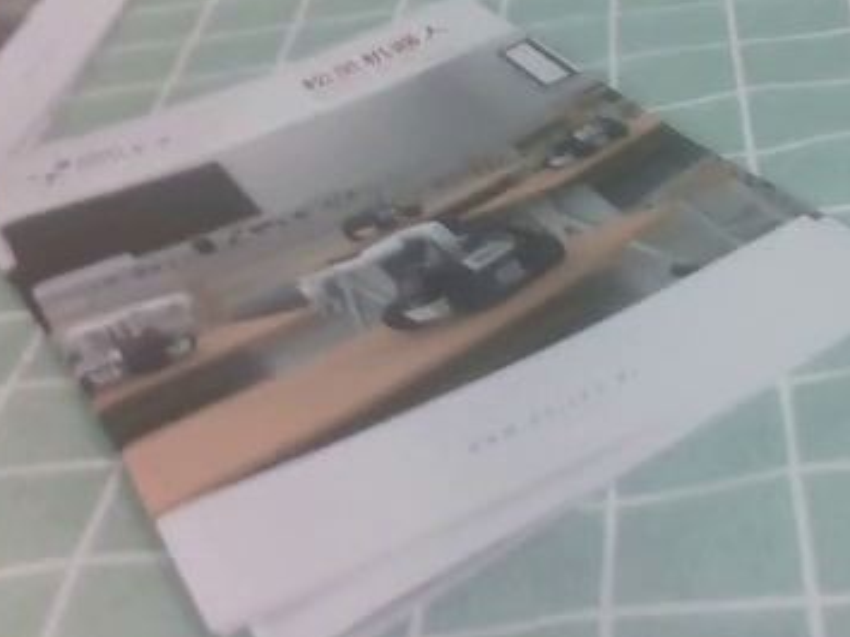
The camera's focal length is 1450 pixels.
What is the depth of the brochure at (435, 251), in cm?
48.3
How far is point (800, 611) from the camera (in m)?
0.33
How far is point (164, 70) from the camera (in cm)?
62.8
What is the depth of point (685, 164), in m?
0.49
